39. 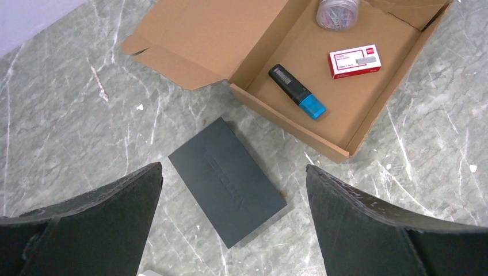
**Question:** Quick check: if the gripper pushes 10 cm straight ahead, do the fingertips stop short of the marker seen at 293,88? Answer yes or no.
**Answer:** Yes

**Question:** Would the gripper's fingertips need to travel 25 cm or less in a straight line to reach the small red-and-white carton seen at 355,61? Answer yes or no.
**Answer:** No

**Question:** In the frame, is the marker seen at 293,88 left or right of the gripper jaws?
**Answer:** Right

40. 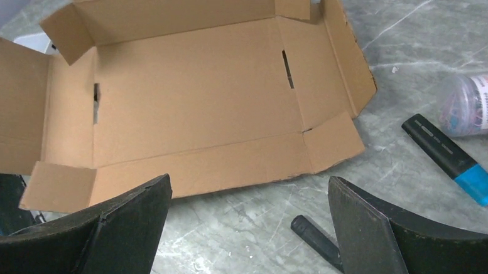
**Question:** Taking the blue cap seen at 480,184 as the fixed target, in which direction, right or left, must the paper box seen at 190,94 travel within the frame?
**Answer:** Right

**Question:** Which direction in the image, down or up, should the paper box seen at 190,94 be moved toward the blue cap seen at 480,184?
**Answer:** Down

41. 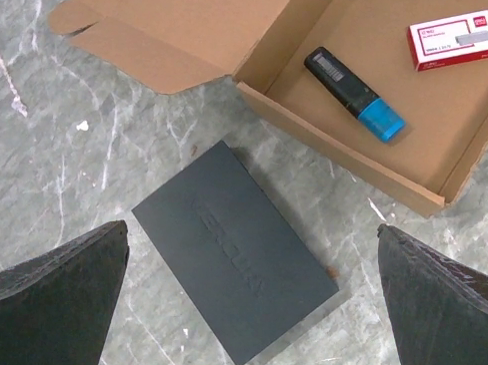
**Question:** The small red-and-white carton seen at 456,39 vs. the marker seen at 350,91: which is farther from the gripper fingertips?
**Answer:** The small red-and-white carton

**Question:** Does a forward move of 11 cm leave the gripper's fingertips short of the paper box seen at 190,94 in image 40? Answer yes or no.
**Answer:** Yes

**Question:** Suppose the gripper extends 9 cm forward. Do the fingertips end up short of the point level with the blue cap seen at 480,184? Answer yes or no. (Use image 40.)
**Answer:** No

